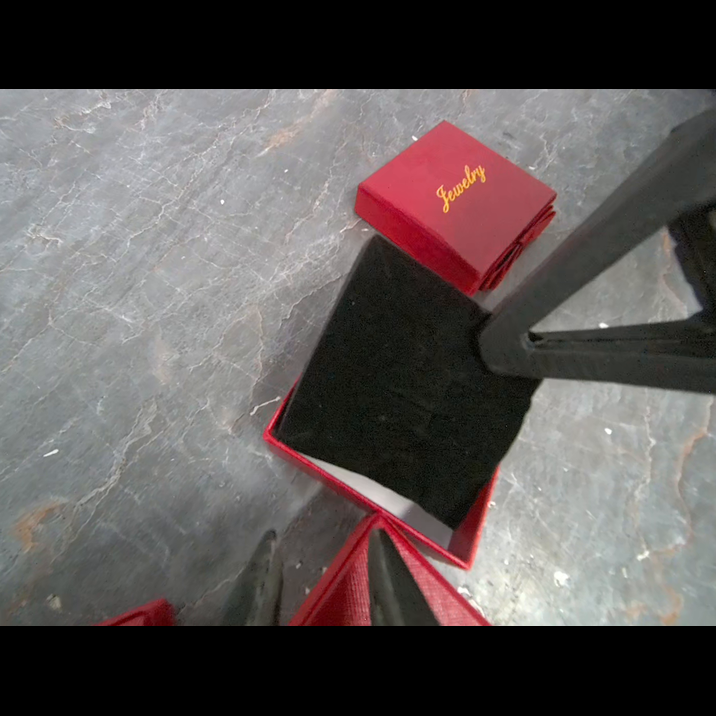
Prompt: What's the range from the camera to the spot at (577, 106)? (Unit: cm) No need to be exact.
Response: 29 centimeters.

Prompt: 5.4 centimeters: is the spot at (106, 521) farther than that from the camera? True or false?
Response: True.

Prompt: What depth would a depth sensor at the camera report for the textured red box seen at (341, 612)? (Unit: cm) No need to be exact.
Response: 10 centimeters.

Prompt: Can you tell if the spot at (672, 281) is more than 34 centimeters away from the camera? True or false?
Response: False.

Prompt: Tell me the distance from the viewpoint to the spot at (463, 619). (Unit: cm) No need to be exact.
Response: 11 centimeters.

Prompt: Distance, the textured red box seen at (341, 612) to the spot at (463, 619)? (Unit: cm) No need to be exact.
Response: 4 centimeters.

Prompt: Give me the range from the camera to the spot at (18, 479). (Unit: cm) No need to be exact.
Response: 13 centimeters.

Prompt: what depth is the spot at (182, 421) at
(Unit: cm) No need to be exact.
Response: 15 centimeters.

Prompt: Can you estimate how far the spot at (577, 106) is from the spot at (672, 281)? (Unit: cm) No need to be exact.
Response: 16 centimeters.

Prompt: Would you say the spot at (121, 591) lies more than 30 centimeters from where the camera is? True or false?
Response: False.

